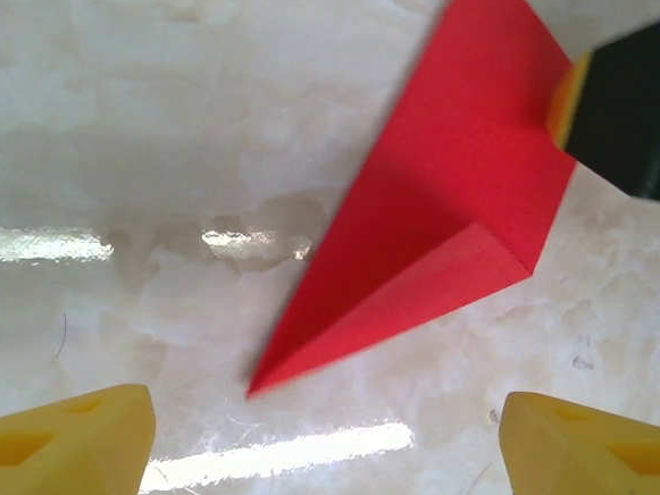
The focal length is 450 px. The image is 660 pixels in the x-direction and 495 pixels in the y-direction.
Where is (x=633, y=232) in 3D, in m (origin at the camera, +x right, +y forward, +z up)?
(0.153, 0.224, 0.008)

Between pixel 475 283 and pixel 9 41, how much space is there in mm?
183

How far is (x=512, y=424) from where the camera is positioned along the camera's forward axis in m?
0.09

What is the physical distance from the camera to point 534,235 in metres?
0.20

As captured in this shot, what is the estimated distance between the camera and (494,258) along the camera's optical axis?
19.3cm

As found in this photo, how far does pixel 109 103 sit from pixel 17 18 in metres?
0.03

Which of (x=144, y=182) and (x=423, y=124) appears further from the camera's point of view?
(x=423, y=124)

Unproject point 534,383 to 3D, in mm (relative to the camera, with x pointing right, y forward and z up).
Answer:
(94, 205, -62)

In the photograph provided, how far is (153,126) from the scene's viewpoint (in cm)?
14.3

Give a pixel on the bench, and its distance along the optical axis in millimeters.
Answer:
[140,141], 142 millimeters

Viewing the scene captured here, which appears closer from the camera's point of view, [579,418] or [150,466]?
[579,418]

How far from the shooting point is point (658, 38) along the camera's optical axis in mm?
125

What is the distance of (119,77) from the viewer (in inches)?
5.46

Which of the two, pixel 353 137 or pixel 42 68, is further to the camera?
pixel 353 137

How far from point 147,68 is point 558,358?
0.688ft

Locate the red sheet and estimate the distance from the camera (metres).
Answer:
(447, 220), 0.183 metres

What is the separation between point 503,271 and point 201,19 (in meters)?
0.15

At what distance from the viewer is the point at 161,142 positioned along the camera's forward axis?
0.14m

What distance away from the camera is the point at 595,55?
140mm
